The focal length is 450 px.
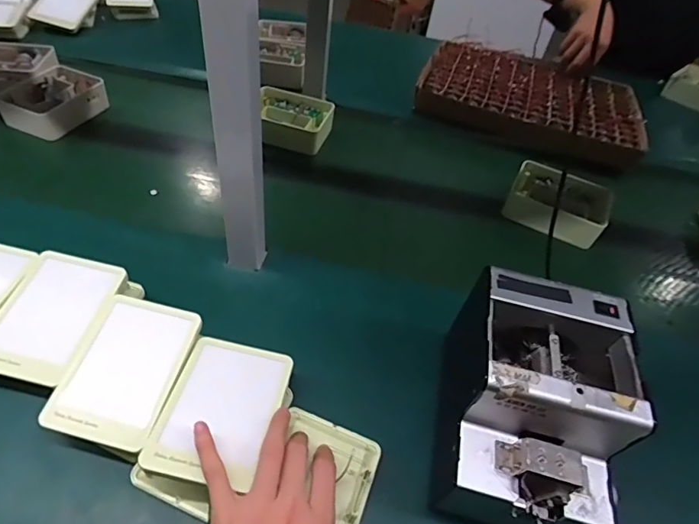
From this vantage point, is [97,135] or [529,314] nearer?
[529,314]

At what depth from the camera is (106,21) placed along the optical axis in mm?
978

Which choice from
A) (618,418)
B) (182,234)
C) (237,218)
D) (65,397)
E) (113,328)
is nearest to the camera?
(618,418)

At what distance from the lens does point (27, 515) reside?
0.386 m

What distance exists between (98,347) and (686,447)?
0.951 meters

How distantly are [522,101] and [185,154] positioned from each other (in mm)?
624

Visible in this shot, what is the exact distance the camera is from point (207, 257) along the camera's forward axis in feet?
1.877

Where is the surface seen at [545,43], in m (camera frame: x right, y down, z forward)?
(0.469, -0.528, 1.103)

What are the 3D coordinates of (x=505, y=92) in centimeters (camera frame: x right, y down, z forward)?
(30.3, -33.1, 89.3)

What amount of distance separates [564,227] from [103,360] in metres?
0.628

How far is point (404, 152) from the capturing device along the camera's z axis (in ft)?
2.978

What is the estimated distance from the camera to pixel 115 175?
67.9 centimetres

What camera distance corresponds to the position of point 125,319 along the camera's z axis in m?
0.449

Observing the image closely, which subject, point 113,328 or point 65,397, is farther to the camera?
point 113,328

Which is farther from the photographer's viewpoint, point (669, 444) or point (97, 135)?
point (669, 444)

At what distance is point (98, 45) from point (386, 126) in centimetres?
61.4

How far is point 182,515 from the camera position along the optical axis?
0.387 meters

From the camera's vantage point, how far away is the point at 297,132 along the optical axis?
2.435 ft

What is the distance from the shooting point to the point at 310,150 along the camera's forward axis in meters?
0.757

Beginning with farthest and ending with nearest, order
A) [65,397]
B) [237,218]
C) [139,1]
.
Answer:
[139,1], [237,218], [65,397]

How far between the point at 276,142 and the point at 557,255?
0.509m

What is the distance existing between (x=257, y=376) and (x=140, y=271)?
0.211 meters

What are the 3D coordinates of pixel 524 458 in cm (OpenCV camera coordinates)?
(13.6, 15.3, 36.1)
